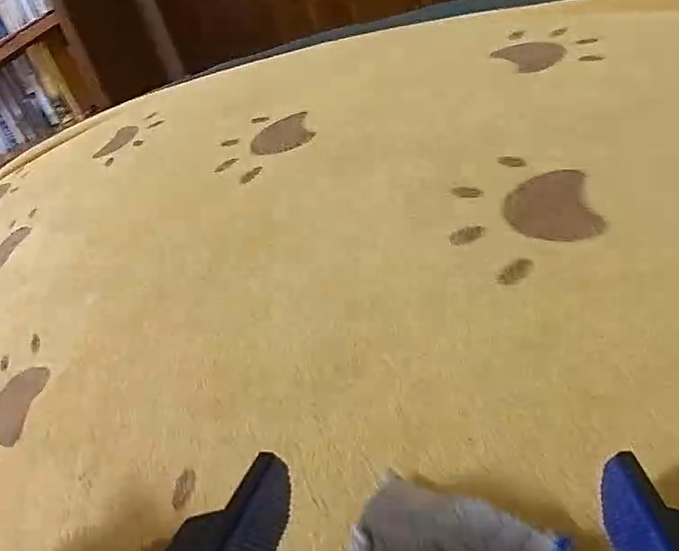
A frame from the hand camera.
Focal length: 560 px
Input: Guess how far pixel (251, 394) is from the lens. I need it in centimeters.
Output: 18.2 centimeters
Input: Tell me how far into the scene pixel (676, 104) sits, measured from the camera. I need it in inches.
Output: 8.6 inches
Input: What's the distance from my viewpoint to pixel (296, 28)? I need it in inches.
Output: 46.4 inches
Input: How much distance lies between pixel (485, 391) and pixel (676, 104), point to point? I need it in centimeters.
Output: 17.7 centimeters
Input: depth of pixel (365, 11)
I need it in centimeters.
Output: 112.4 centimeters
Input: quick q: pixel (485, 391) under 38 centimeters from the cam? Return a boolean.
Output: true
